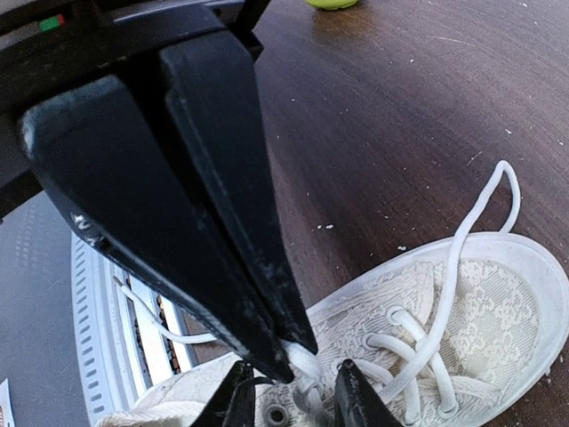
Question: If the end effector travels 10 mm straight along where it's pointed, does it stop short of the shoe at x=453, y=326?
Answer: yes

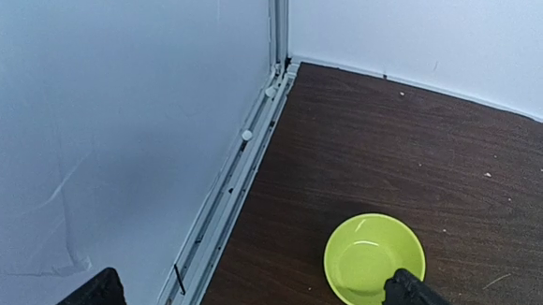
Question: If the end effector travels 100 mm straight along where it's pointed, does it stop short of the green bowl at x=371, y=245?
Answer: yes

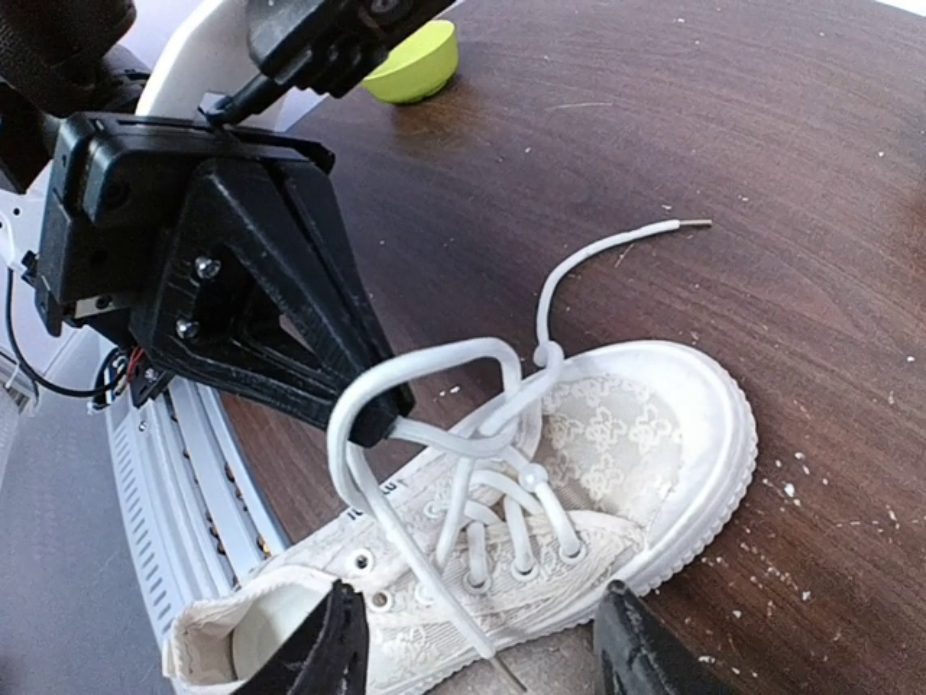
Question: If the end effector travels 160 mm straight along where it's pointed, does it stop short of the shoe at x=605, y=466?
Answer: no

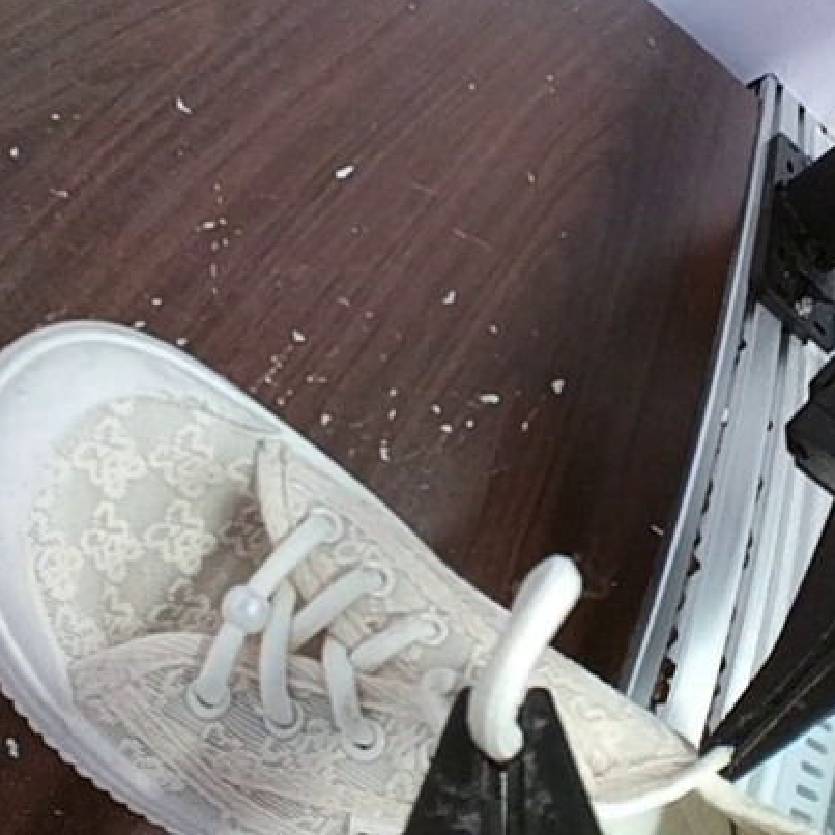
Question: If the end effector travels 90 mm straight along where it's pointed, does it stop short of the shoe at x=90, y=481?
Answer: no

